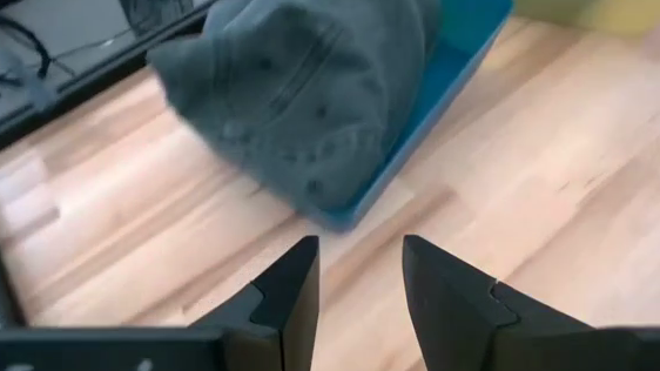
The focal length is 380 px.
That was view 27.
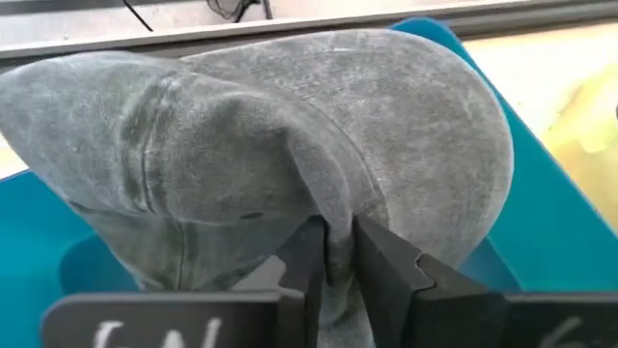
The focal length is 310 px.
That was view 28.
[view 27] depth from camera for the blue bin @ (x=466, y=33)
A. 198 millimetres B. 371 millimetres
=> B
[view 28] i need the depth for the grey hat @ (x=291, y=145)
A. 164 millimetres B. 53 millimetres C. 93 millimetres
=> C
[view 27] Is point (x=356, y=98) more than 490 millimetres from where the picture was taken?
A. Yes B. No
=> B
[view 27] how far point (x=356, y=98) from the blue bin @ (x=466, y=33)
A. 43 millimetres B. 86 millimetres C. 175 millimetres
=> C
